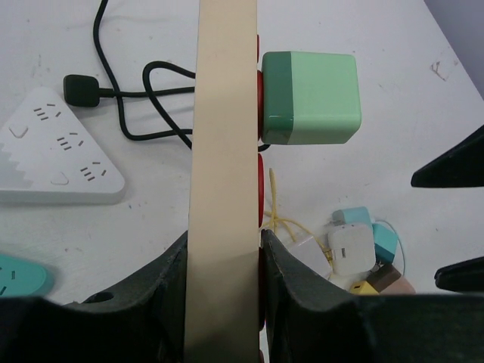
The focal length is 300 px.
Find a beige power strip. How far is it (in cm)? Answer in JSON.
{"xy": [222, 305], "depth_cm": 10.9}
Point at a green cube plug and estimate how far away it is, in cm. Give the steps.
Position in the image: (311, 94)
Edge pixels: (264, 97), (358, 97)
Apparent size = 358 − 264 = 94 px
Physical size ≈ 4.3 cm
Distance from the camera = focal length × physical size / apparent size = 300 × 4.3 / 94 = 13.7 cm
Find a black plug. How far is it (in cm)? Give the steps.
Position in the image: (81, 88)
Edge pixels: (82, 75), (82, 106)
Apparent size = 106 − 75 = 31 px
Physical size ≈ 3.6 cm
Distance from the camera = focal length × physical size / apparent size = 300 × 3.6 / 31 = 34.8 cm
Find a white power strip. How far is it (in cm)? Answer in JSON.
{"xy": [53, 162], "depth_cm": 29.5}
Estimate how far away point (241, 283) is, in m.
0.111
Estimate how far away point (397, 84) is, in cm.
55.8
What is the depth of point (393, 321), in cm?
3.2
